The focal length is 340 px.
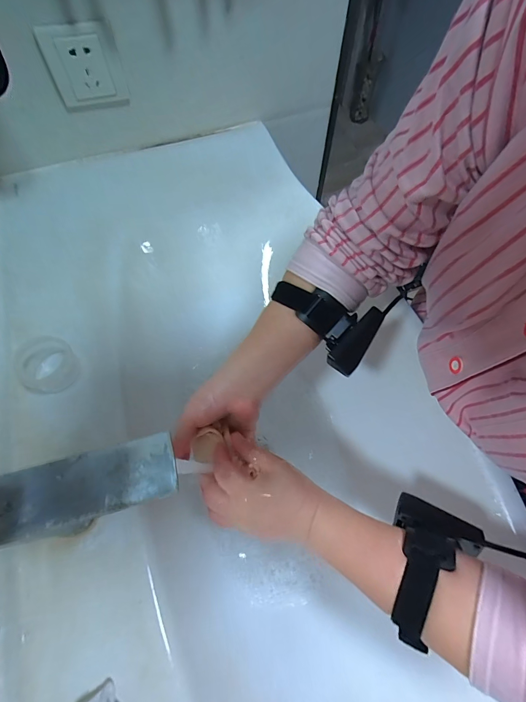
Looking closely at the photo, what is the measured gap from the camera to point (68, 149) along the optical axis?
0.531 meters

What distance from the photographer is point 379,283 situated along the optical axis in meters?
0.322

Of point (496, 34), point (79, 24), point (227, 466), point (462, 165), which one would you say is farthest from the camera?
point (79, 24)

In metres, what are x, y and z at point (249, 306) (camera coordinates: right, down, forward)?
(-0.022, -0.072, 0.551)

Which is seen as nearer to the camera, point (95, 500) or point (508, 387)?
point (95, 500)

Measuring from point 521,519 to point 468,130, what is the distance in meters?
0.354

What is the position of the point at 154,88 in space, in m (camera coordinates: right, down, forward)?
(-0.163, -0.394, 0.507)

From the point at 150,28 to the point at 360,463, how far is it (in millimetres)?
613

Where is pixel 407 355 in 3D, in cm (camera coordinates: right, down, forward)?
(18.5, 0.5, 43.1)

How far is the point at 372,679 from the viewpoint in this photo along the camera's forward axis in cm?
33.9

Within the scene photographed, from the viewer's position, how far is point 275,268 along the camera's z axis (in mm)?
549

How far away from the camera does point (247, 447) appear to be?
0.327 meters

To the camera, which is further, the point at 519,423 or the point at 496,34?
the point at 519,423

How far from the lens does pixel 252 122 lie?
0.575 metres

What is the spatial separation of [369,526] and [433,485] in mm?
157

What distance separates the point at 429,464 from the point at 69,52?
0.670 m

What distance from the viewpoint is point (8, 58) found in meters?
0.419

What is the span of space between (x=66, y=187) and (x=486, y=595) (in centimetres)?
65.6

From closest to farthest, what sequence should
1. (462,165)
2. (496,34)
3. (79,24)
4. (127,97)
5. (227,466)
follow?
(496,34), (462,165), (227,466), (79,24), (127,97)

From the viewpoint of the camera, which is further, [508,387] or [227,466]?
[227,466]

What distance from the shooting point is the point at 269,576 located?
409 mm

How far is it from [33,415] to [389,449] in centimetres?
42.6

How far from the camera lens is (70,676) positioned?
281 millimetres
